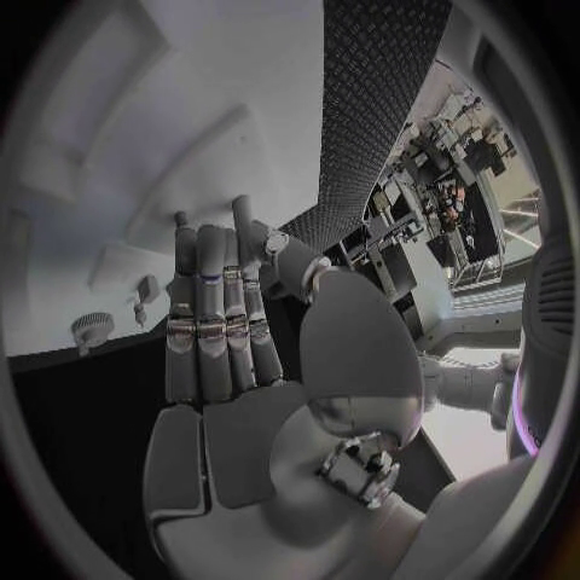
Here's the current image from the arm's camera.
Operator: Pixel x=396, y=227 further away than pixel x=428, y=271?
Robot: nope
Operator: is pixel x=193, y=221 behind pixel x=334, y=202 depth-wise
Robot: nope
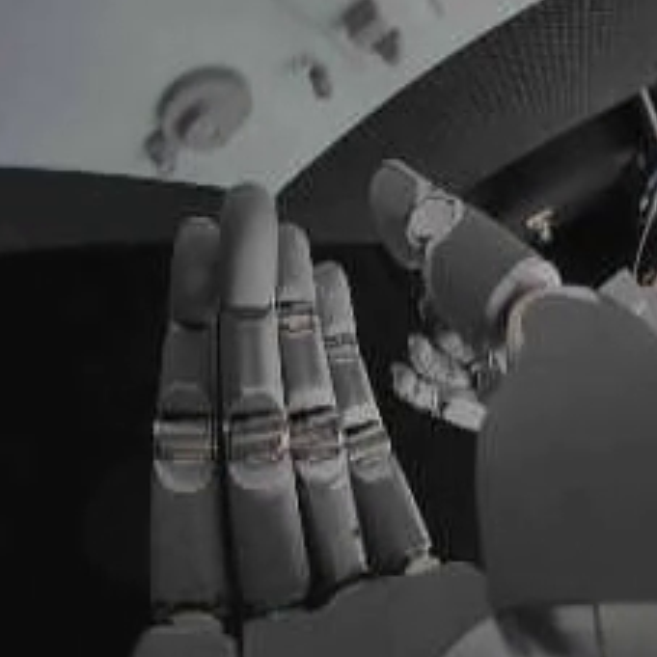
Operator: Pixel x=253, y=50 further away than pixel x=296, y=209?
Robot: nope
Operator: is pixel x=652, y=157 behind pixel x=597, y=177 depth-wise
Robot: nope
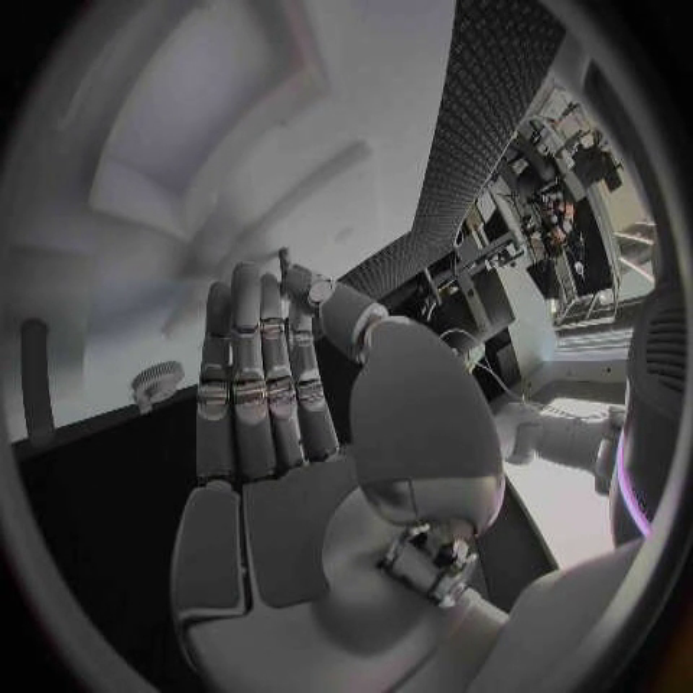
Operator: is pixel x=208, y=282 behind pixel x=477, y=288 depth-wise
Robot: nope
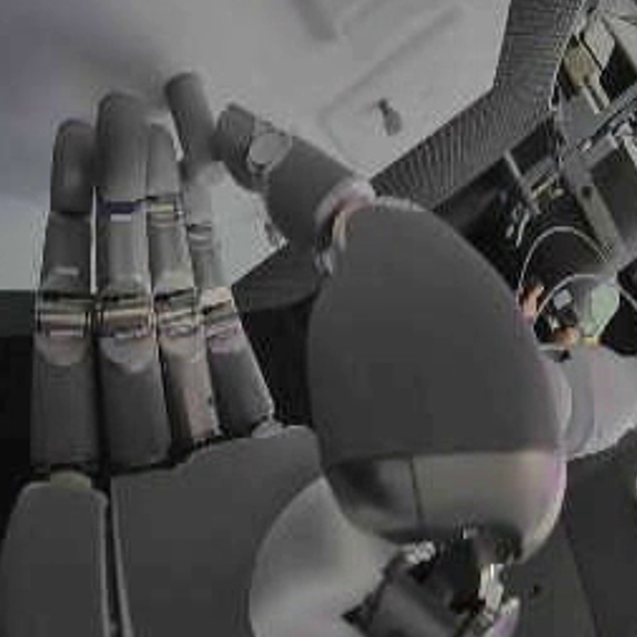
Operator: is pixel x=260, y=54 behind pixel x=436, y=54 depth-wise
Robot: nope
